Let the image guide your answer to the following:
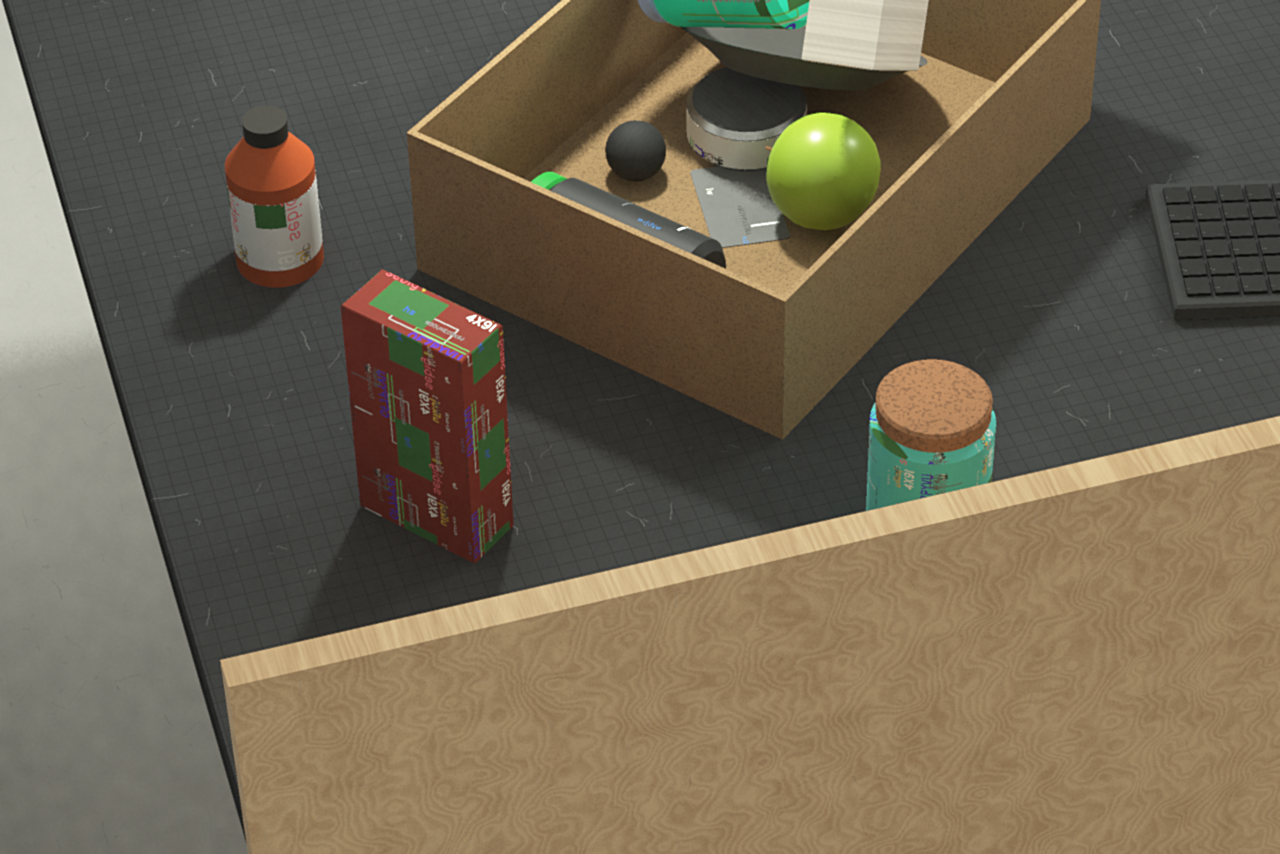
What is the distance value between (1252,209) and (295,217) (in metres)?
0.655

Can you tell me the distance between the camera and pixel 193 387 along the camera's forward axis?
7.640ft

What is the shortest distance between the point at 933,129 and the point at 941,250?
156 mm

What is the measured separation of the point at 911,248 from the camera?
233.8 cm

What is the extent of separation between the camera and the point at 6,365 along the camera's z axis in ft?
11.168

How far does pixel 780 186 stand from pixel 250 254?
1.191 ft

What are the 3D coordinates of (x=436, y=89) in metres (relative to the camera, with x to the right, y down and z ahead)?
(-0.148, -0.245, 2.555)

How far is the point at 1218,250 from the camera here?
238.7cm

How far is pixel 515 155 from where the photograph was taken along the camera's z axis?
8.048 feet

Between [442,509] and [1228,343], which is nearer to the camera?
[442,509]

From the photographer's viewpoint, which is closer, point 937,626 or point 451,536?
point 937,626

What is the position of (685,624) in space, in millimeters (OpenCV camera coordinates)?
(24, 106, 1892)

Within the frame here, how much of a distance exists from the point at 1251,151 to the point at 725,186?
1.231ft

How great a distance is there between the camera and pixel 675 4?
2.436m

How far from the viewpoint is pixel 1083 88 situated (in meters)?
2.484

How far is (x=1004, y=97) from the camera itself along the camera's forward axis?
2.369m

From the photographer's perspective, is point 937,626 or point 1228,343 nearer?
point 937,626
